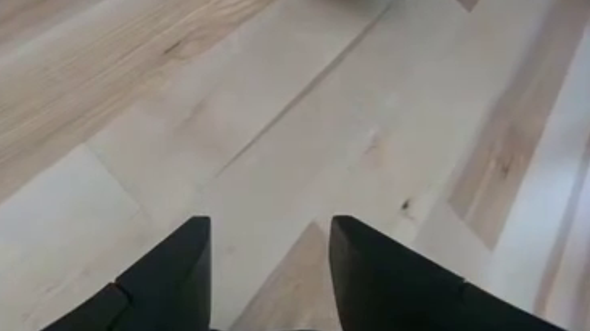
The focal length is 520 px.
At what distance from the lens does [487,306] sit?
71mm

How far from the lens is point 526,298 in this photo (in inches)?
11.74

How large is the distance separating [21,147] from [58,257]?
1.67 inches

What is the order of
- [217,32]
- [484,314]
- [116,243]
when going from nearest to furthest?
[484,314]
[116,243]
[217,32]

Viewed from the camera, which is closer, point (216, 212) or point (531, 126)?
point (216, 212)

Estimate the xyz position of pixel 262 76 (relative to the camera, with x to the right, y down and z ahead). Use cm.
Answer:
(-1.6, -4.3, 25.2)

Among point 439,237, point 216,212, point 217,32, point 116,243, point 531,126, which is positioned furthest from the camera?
point 531,126

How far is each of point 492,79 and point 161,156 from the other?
9.84 inches

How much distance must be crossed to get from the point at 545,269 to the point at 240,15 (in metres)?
0.224

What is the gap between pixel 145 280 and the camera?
7.3cm

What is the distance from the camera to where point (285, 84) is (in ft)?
0.847

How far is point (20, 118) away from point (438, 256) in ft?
0.670

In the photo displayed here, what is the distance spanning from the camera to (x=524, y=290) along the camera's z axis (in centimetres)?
30.0

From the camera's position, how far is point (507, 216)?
31.7 cm

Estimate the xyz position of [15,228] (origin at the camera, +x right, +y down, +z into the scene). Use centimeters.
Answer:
(-9.4, 2.1, 16.4)

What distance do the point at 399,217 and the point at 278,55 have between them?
0.101 m

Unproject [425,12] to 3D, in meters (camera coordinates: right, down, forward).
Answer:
(0.084, -0.101, 0.353)

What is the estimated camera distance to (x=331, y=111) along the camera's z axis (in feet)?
0.884

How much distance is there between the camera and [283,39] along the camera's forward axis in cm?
27.0

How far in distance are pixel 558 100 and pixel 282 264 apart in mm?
284

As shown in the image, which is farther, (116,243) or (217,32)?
(217,32)

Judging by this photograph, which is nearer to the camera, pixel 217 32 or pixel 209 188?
pixel 209 188

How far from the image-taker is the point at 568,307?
31.6cm
